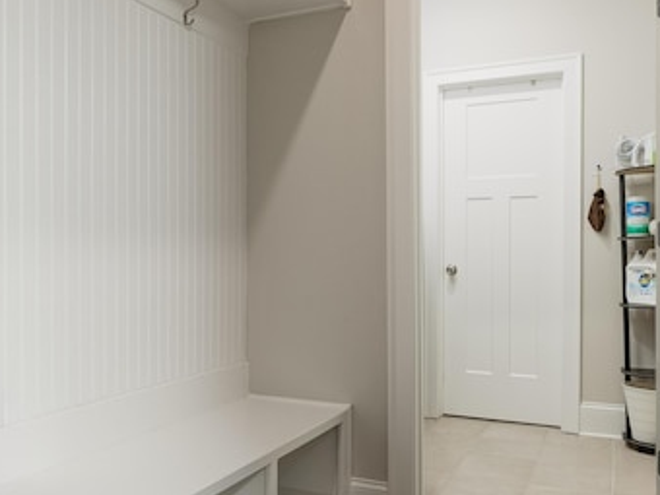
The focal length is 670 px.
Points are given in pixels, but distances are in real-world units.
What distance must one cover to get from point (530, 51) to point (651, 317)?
5.26 feet

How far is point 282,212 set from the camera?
2.55 metres

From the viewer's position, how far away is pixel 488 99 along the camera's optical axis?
4.07m

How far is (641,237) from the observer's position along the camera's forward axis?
11.7 feet

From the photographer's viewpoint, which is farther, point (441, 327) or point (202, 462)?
point (441, 327)

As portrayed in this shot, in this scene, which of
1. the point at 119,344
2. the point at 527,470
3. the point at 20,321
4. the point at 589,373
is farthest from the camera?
the point at 589,373

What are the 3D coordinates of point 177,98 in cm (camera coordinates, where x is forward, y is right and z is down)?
(223, -52, -50)

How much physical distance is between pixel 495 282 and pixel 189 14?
2537mm

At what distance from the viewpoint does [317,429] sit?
2165 mm

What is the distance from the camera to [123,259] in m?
1.98

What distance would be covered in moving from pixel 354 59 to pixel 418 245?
71 centimetres

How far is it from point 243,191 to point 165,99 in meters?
0.55

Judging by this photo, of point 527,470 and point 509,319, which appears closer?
point 527,470

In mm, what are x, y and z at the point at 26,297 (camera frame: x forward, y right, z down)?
(1644, -772, 128)

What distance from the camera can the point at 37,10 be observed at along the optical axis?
65.8 inches

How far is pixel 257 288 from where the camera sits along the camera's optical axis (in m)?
2.60

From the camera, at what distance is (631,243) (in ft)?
12.1

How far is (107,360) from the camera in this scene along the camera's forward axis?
1901 millimetres

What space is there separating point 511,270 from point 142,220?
8.49 feet

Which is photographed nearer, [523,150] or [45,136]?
[45,136]

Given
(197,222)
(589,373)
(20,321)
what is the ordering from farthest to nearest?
(589,373), (197,222), (20,321)

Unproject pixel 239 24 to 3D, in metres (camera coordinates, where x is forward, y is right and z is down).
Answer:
(2.56, -0.35, -0.86)

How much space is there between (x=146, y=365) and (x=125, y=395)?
130 mm
